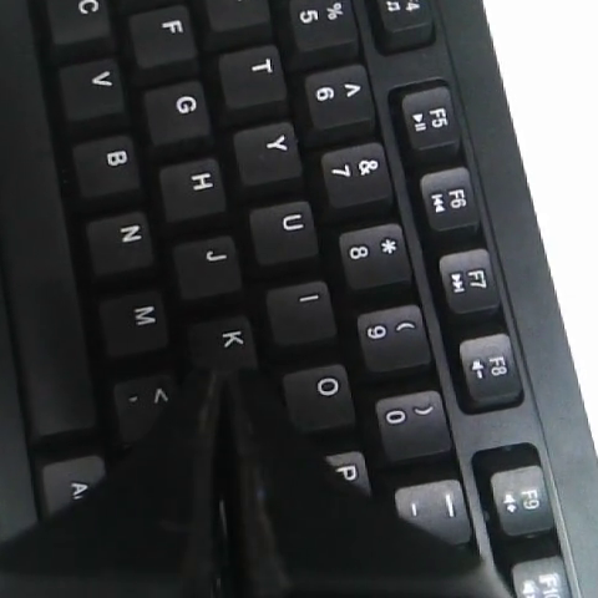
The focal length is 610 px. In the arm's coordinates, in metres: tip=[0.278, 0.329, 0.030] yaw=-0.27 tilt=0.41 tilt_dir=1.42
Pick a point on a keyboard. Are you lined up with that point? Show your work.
Keyboard: pixel (168, 187)
Spot straight below the gripper: (224, 429)
Offset right in the image ≈ -0.014 m
Offset up in the image ≈ 0.055 m
Image right, in the arm's axes = (cos(yaw), sin(yaw)) = (cos(-0.27), sin(-0.27)) = (0.964, -0.267)
Image up, in the arm's axes = (-sin(yaw), cos(yaw)) = (0.267, 0.964)
Move = offset right × image right + offset up × image up = -0.014 × (0.964, -0.267) + 0.055 × (0.267, 0.964) = (0.001, 0.057) m
New position = tip + move = (0.278, 0.329) + (0.001, 0.057) = (0.279, 0.386) m
Distance to move = √(0.001² + 0.057²) = 0.057 m
Lined up (within 0.02 m)? 0.057 ≥ 0.02, so no
